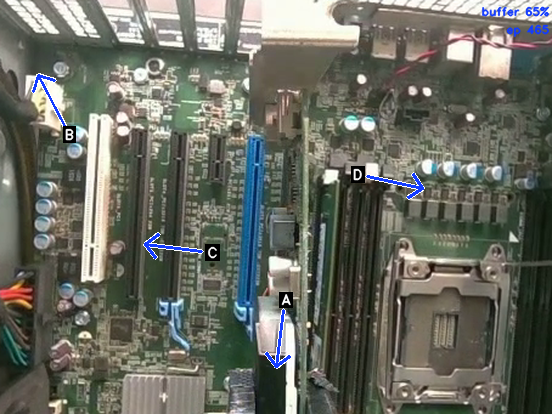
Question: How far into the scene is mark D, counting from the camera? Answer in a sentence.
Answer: The camera is 27.5cm from mark D.

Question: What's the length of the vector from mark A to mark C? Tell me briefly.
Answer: ~15.0cm

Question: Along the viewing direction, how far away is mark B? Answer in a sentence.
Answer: The depth is 25.0cm.

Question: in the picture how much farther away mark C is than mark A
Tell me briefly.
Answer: Just about 13.1cm.

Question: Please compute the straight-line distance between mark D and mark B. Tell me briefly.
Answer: About 21.7cm.

